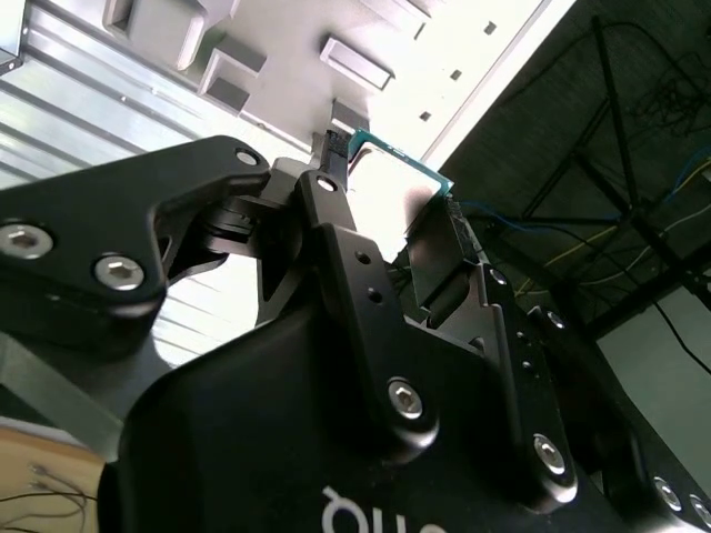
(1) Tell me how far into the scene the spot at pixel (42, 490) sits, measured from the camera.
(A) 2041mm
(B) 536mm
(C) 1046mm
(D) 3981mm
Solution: C
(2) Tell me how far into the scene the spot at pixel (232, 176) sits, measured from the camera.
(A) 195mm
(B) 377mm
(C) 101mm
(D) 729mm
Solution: C
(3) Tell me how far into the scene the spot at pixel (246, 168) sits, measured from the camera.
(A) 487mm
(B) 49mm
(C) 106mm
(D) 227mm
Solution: C
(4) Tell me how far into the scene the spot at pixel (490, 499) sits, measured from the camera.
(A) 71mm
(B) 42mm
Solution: A
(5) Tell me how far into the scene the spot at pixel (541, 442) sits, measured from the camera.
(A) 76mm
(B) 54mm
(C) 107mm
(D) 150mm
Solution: A
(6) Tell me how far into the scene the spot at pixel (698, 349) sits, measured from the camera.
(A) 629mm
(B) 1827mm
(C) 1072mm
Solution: C
